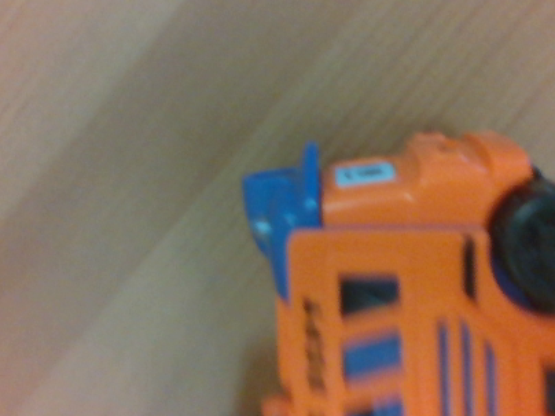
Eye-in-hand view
[request] What depth would a depth sensor at the camera report for the surface at [334, 116] (mm)? Answer in JSON.
[reply] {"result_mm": 183}
[request] What depth would a depth sensor at the camera report for the surface at [349, 345] (mm)? Answer in JSON.
[reply] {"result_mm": 146}
[request] What depth would a depth sensor at the camera report for the surface at [74, 378] (mm)? Answer in JSON.
[reply] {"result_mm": 191}
[request] What depth would a depth sensor at the camera report for the surface at [521, 397] (mm)? Answer in JSON.
[reply] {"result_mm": 147}
